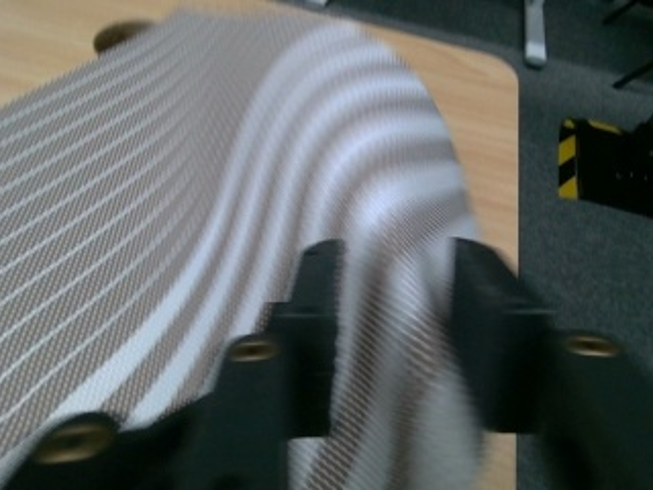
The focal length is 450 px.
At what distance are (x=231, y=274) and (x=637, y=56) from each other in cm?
184.8

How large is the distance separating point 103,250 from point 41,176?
55 millimetres

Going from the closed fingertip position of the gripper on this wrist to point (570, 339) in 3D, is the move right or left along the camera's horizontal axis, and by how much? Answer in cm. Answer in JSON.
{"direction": "right", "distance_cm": 2.1}

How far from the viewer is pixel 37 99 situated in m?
0.245

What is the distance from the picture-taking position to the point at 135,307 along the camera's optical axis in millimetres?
184

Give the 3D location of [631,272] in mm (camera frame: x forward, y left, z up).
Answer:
(982, -713, -64)

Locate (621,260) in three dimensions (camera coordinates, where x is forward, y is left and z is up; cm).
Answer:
(99.9, -70.0, -3.6)

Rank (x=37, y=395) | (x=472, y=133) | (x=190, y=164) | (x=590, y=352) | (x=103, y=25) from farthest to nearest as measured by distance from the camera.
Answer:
(x=103, y=25) > (x=472, y=133) > (x=190, y=164) > (x=37, y=395) > (x=590, y=352)

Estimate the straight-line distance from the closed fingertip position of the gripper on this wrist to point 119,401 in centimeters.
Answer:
11.6

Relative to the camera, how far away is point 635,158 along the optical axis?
1.153m

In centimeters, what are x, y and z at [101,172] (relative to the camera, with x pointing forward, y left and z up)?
(22.1, 10.8, 3.5)

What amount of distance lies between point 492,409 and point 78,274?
0.175 metres

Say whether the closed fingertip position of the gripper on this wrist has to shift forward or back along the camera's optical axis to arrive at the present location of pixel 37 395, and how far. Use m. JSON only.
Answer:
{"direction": "forward", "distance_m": 0.050}

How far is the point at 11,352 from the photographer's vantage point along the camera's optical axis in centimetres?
17.2

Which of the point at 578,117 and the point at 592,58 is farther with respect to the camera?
the point at 592,58

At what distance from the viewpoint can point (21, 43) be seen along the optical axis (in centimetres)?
28.0

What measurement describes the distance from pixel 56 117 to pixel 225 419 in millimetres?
240

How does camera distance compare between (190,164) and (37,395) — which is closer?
(37,395)

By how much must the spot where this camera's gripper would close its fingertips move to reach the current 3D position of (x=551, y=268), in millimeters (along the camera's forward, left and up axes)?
(863, -498, -47)

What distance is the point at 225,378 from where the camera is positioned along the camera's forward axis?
0.062 meters

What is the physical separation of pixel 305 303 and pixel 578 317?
1007 mm

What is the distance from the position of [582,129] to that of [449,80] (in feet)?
3.750

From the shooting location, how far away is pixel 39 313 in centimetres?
18.1

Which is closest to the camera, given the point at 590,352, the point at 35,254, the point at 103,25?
the point at 590,352

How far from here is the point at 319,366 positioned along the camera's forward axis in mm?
76

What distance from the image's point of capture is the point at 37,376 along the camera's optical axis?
16.7 cm

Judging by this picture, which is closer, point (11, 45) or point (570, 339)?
point (570, 339)
